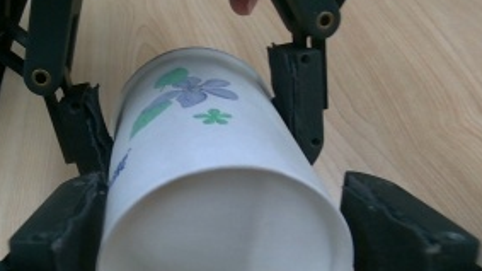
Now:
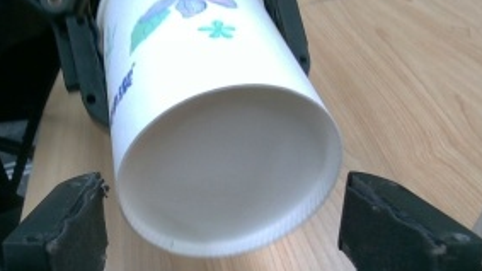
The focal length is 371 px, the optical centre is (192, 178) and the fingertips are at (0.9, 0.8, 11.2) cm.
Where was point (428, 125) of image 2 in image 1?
[454, 88]
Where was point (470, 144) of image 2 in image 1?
out of view
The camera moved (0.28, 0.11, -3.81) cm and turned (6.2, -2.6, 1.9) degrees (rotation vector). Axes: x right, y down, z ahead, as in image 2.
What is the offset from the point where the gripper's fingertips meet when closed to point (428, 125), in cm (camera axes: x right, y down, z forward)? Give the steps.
Same point in image 1: (454, 88)
Lens distortion: small
Without the rotation = (454, 88) rotated by (-6.2, 2.6, -1.9) degrees = (471, 118)
Parallax in x = 471 − 428 = 43 px
Pixels from centre = 471 − 192 = 279 px
Depth = (focal length × move right − pixels from centre × move ahead) ÷ parallax = (371 × 0.28 − 279 × (-3.81)) ÷ 43 = (103.88 − (-1062.99)) ÷ 43 = 1166.87 ÷ 43 = 27.1 cm
Right of the camera = (x − centre x) × depth ÷ focal length = (428 − 192) × 27.1 ÷ 371 = 17.2 cm
Down from the camera = (y − centre y) × depth ÷ focal length = (125 − 178) × 27.1 ÷ 371 = -3.9 cm
From the fingertips = (right, down, depth) − fingertips = (17.2, -3.9, 27.1) − (0.9, 0.8, 11.2) = (16.3, -4.7, 15.9) cm
Would closing now pinch that exact spot? no
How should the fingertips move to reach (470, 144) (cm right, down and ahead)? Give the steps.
Same point in image 1: out of view, so can't triangulate
Estimated depth ≈ 24.8 cm
Right of the camera ≈ 18.8 cm
Down from the camera ≈ -2.3 cm
From the fingertips = (right, down, depth) − fingertips = (18.8, -2.3, 24.8) − (0.9, 0.8, 11.2) = (17.9, -3.1, 13.6) cm
Would closing now pinch that exact spot? no
